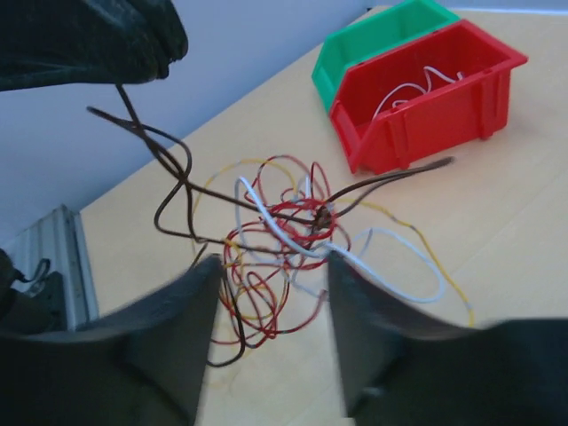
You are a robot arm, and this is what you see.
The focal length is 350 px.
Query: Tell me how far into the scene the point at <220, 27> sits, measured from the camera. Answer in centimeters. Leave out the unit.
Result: 62.8
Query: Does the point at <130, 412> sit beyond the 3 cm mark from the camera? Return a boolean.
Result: True
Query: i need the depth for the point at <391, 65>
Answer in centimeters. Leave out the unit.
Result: 40.9
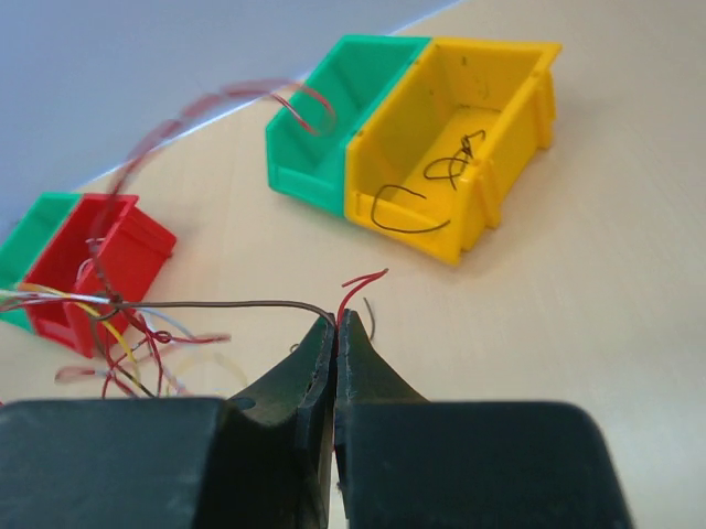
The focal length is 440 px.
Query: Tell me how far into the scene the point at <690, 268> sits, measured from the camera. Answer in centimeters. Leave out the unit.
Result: 28.2
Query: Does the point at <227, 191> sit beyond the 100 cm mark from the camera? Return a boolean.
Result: False
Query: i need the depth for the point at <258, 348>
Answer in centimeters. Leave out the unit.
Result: 40.2
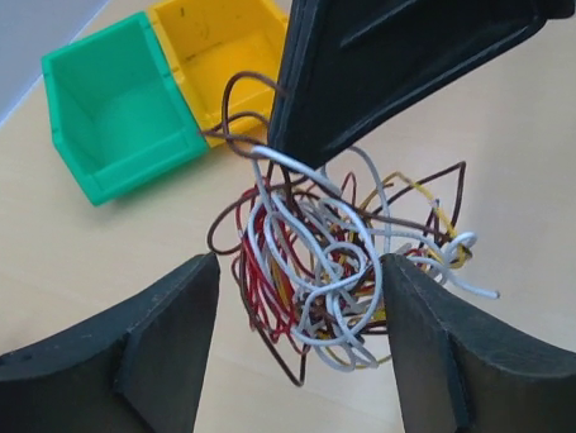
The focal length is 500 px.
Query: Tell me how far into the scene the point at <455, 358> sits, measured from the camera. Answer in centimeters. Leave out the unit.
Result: 7.5
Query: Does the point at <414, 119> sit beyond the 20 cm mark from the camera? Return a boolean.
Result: True
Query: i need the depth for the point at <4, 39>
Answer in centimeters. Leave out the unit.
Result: 61.3
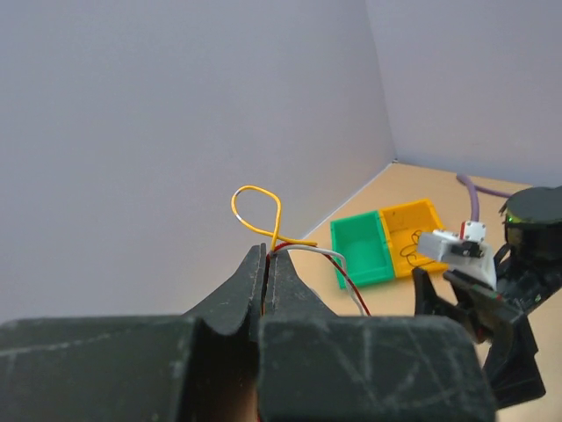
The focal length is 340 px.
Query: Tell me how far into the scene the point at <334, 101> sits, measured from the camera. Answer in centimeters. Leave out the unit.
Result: 92.5
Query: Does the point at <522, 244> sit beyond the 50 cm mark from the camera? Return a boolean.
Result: False
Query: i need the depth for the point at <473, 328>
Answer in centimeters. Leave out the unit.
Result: 38.1
